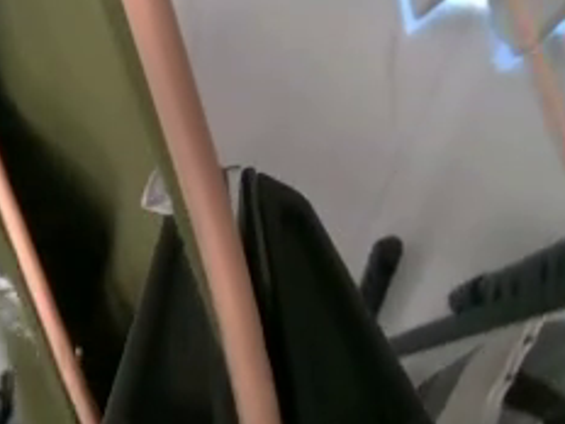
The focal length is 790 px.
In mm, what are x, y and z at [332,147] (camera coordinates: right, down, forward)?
(71, -98, 1219)

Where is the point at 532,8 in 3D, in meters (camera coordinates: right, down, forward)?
(0.356, -0.295, 1.205)

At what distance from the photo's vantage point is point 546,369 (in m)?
0.993

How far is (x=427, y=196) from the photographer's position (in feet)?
4.001

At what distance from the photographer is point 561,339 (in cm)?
92.9

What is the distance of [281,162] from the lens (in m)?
1.199

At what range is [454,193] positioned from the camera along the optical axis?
1228mm

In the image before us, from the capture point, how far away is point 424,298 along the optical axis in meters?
1.178

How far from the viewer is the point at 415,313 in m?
1.171

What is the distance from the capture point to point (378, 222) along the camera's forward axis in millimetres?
1197

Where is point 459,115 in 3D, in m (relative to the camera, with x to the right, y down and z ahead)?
(0.266, -0.148, 1.265)

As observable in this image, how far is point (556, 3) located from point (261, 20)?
0.424m

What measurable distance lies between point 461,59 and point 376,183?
256 millimetres

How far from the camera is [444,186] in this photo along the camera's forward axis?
122.9 cm

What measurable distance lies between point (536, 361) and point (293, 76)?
545 mm
